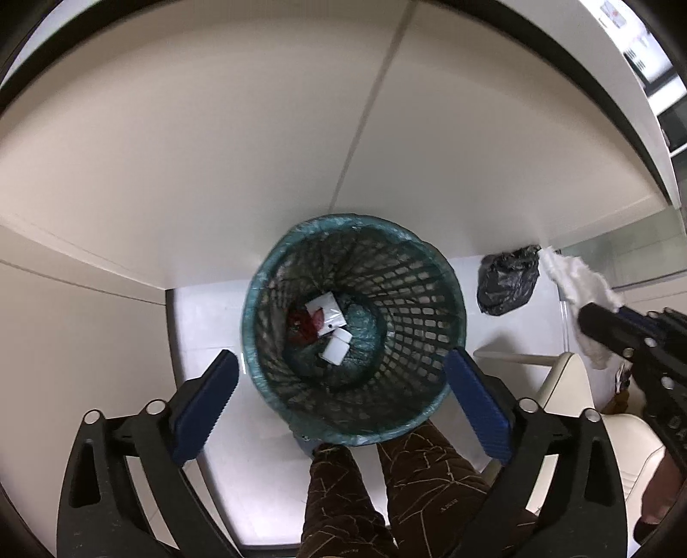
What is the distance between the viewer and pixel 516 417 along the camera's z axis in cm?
6.1

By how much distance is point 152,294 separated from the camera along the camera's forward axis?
55.4 centimetres

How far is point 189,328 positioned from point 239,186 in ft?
2.153

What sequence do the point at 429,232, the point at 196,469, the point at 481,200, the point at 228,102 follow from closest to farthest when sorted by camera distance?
the point at 228,102 < the point at 481,200 < the point at 429,232 < the point at 196,469

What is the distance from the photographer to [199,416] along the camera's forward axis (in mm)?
69

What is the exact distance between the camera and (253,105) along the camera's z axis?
0.448ft

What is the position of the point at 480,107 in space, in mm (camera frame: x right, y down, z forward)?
(107, -134, 150)

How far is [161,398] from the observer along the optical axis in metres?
0.500

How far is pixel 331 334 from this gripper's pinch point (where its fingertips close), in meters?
0.389

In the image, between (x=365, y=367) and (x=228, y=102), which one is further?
(x=365, y=367)

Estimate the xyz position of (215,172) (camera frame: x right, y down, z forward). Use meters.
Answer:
(-0.111, -0.096, 0.200)

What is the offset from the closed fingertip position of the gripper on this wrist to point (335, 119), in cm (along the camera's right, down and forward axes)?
(-0.5, -15.1, 3.5)

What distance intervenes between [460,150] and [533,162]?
113 millimetres

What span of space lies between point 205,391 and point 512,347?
1180 millimetres

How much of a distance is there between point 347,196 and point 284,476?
2.893ft

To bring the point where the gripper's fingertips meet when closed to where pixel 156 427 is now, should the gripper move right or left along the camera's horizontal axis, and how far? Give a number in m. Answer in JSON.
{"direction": "left", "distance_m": 0.052}

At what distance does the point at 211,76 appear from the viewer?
102 millimetres

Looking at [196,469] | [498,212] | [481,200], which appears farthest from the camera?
[196,469]

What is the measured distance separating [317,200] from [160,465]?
290 mm

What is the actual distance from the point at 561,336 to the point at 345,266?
1329 millimetres

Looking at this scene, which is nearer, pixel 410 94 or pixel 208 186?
pixel 410 94

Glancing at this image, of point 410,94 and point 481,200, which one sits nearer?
point 410,94

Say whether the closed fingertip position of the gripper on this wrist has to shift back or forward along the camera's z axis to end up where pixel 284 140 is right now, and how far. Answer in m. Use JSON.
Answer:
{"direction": "forward", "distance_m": 0.049}

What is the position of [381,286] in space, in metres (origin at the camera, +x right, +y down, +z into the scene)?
(0.068, 0.009, 0.458)

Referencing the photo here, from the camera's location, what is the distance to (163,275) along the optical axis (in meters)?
0.492

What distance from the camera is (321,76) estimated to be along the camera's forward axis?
0.401 feet

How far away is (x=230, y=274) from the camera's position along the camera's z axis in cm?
59.8
